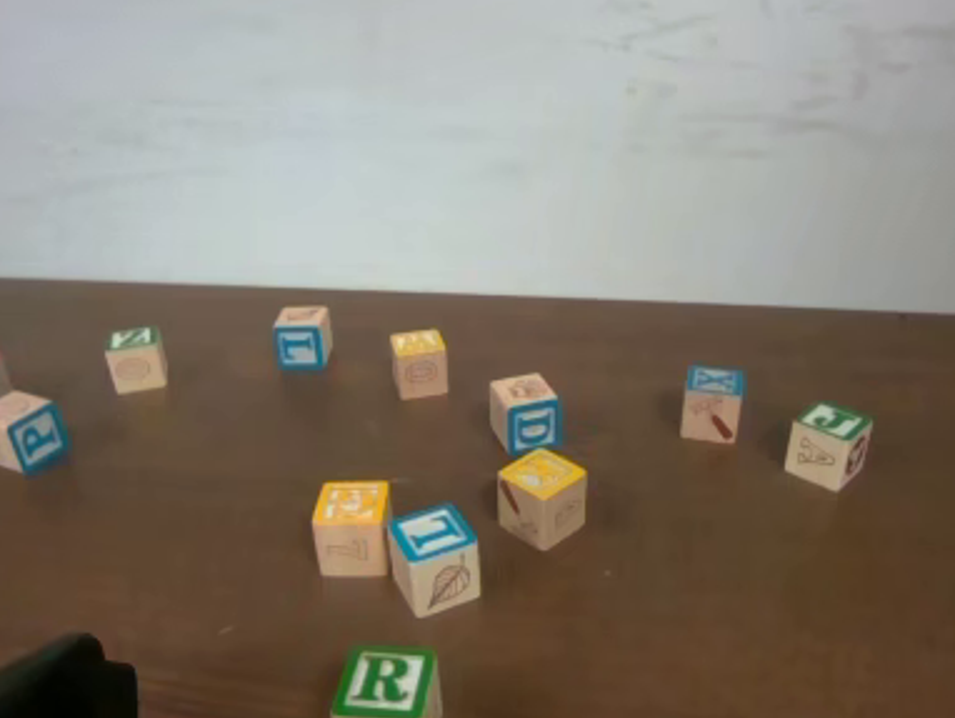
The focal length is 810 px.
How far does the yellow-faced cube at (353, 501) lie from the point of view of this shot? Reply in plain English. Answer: The yellow-faced cube at (353, 501) sits about 35.9cm away.
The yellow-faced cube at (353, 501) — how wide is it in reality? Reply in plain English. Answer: That'd be about 3.1cm.
